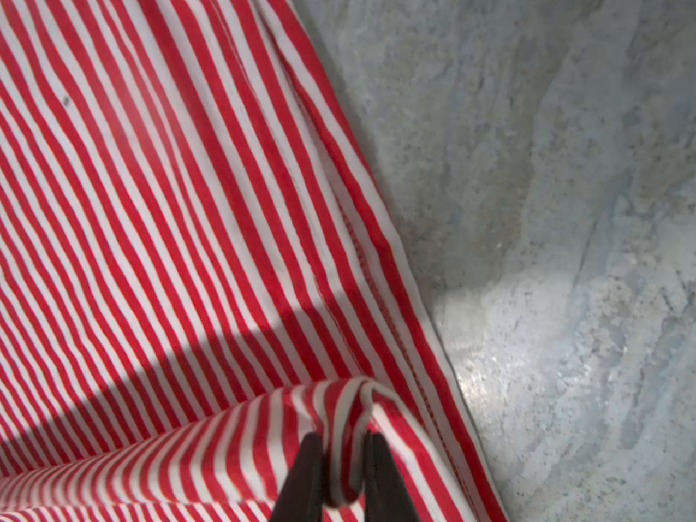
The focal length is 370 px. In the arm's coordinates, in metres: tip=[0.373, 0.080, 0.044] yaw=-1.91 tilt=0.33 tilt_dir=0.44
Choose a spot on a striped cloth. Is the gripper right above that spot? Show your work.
Striped cloth: pixel (109, 292)
Going straight down, the gripper lands at: (334, 454)
Offset right in the picture ≈ -0.106 m
Offset up in the picture ≈ 0.018 m
Picture right, in the arm's axes = (cos(yaw), sin(yaw)) = (cos(-1.91), sin(-1.91)) = (-0.333, -0.943)
Picture up, in the arm's axes = (-sin(yaw), cos(yaw)) = (0.943, -0.333)
Move = offset right × picture right + offset up × picture up = -0.106 × (-0.333, -0.943) + 0.018 × (0.943, -0.333) = (0.052, 0.094) m
New position = tip + move = (0.373, 0.080) + (0.052, 0.094) = (0.425, 0.174) m
Distance to move = √(0.052² + 0.094²) = 0.107 m
Lined up (within 0.02 m)? 0.107 ≥ 0.02, so no
